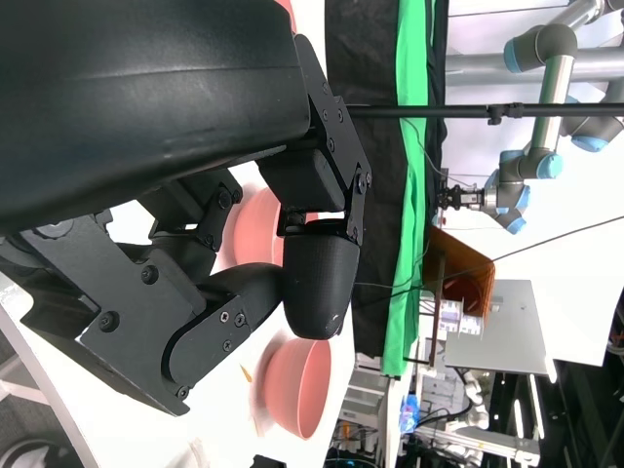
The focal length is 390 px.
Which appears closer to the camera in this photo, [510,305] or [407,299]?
[407,299]

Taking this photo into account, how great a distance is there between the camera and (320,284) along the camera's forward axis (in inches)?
5.24

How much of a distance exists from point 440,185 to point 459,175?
0.726 m

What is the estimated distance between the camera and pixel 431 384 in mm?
4822

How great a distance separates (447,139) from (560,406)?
4.324m

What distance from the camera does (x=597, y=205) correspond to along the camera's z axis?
1794 mm

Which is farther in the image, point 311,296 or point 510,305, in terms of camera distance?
point 510,305

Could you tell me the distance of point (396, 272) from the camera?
991 mm

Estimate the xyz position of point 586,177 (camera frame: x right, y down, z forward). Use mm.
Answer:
(1237, -259, 1759)

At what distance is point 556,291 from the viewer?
6.688 feet

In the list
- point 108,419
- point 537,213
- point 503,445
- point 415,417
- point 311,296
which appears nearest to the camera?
point 311,296

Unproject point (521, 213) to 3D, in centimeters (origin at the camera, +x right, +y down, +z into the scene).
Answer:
(74.0, -7.7, 139.5)

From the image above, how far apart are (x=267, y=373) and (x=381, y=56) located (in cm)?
62.8

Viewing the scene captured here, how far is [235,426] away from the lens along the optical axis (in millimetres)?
394

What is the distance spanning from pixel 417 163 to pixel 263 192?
2.069 feet

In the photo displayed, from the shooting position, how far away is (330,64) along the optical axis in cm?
79.4

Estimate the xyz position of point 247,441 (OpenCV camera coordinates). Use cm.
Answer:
(-7.7, 22.7, 42.0)

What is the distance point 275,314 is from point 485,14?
6.180 feet

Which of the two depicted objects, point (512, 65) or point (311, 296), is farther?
point (512, 65)

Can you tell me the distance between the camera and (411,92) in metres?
0.815

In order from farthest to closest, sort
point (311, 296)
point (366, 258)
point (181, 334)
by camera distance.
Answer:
point (366, 258) > point (311, 296) > point (181, 334)

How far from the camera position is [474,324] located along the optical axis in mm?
959

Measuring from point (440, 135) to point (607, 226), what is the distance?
46.82 inches
